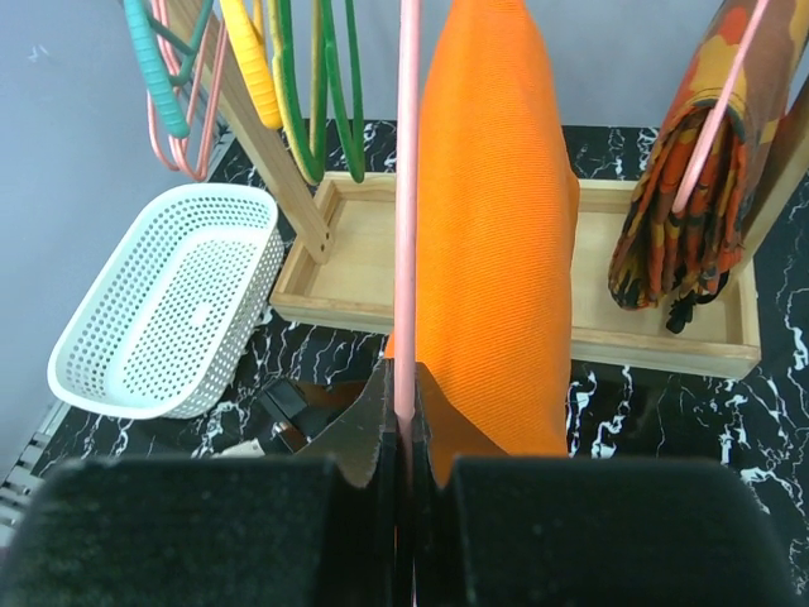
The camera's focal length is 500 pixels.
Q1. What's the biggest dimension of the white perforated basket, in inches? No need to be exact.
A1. 14 in

